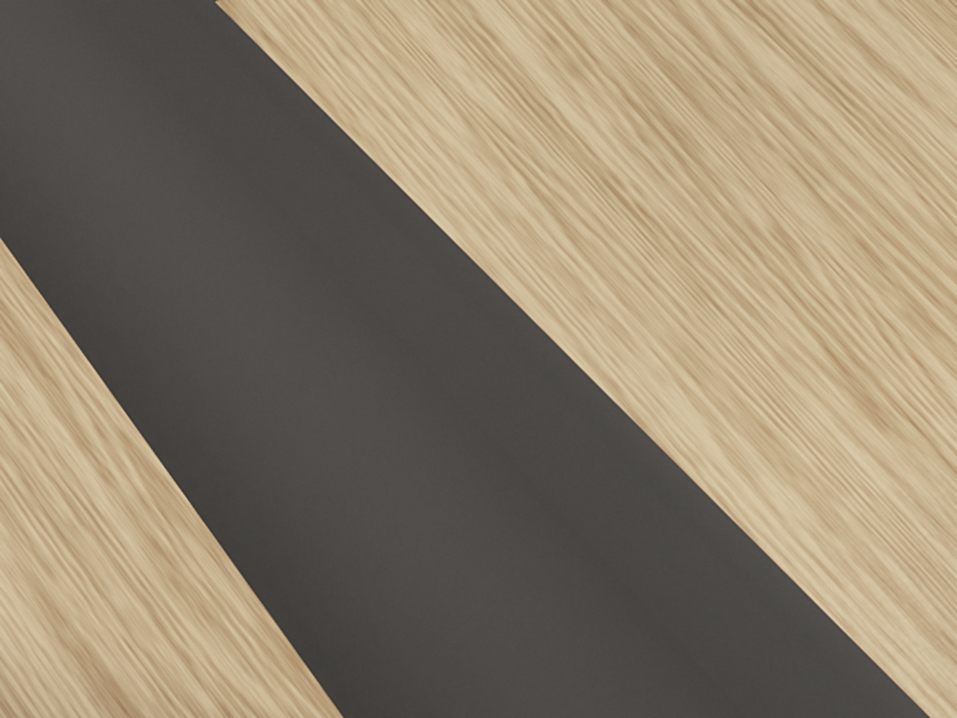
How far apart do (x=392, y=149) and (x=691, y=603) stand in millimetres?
423

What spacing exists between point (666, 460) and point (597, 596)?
1.11 inches

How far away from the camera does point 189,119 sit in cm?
23.3

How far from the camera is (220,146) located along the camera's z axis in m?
0.229

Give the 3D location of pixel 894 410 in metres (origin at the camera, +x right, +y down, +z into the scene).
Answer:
(0.137, 0.017, 0.551)

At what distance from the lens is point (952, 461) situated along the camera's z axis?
545mm

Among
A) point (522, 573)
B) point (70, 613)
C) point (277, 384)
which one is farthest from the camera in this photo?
point (70, 613)

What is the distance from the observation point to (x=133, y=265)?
8.83 inches

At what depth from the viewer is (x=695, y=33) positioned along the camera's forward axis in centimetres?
60.2

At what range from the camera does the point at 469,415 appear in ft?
0.634

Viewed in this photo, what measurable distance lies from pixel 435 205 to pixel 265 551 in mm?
381

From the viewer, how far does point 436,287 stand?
211 mm

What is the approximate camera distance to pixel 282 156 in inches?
8.99

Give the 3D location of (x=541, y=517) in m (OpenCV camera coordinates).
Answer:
(0.007, 0.017, 0.183)

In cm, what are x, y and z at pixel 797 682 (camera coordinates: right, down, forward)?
(3.2, 3.3, 17.0)

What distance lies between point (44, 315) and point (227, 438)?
37.1 centimetres

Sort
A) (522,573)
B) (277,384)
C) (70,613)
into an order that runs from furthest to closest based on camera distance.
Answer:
(70,613) > (277,384) > (522,573)

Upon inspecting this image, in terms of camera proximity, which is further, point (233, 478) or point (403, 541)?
point (233, 478)

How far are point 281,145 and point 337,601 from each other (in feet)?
0.228

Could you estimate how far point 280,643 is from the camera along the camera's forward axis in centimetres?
52.1

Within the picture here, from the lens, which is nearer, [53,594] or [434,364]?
[434,364]

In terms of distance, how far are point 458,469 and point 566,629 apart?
0.024 meters
